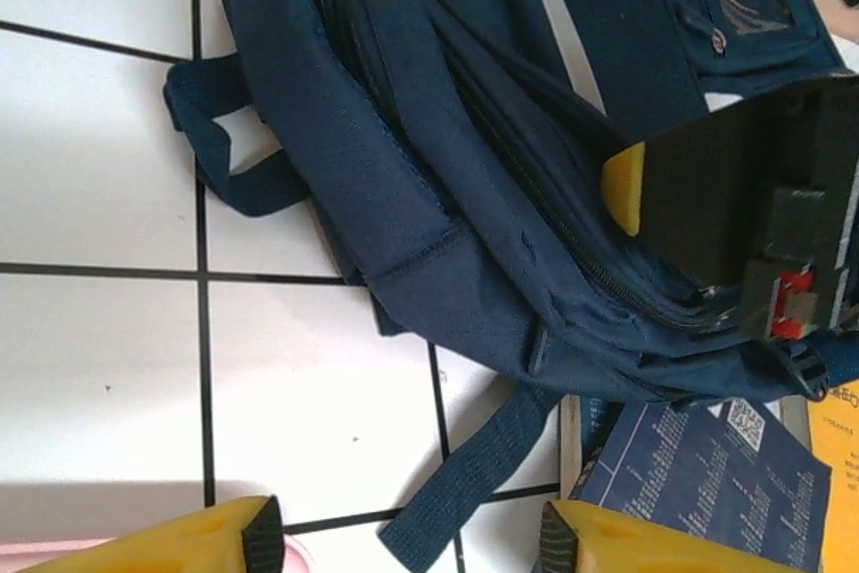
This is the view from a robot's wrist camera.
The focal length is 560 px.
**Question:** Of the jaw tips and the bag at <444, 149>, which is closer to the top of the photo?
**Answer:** The bag at <444, 149>

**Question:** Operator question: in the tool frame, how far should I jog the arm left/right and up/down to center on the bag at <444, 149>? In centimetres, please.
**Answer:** Right by 1.2 centimetres; up by 4.0 centimetres

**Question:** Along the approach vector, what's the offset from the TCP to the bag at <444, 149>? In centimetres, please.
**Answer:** About 13.0 centimetres

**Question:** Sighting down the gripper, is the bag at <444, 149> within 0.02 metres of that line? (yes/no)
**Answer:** No

